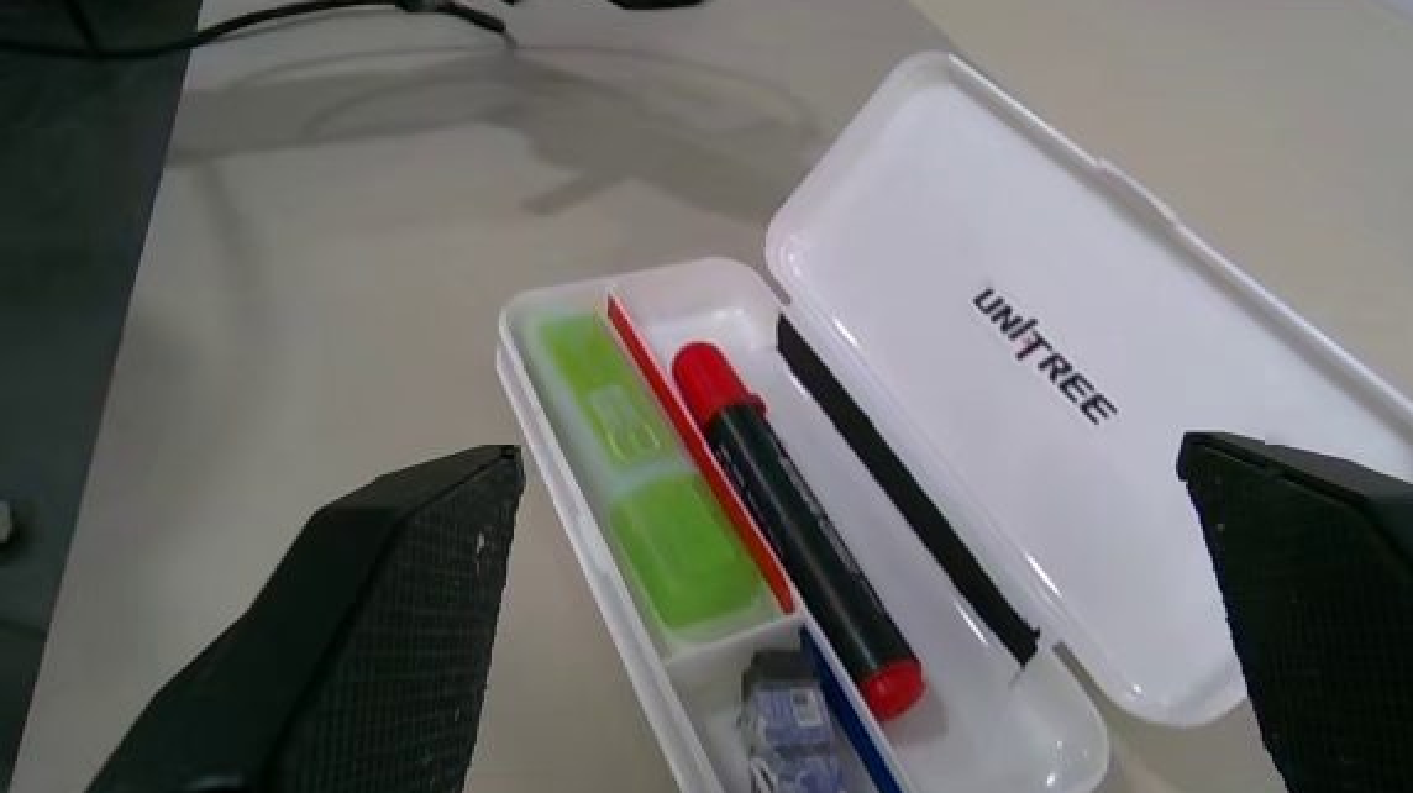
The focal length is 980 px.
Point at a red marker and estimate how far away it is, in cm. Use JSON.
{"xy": [875, 653], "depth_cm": 22.7}
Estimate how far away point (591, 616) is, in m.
0.242
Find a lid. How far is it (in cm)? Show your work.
Pixel: (1018, 312)
Edge pixels: (951, 522), (1209, 249)
Size in the image = sqrt((1209 - 951)^2 + (522 - 249)^2) = 376 px
Actual size ≈ 9.2 cm
Depth = focal length * actual size / size in the image = 980 * 9.2 / 376 = 24.0 cm
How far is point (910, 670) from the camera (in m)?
0.226
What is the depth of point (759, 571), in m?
0.247
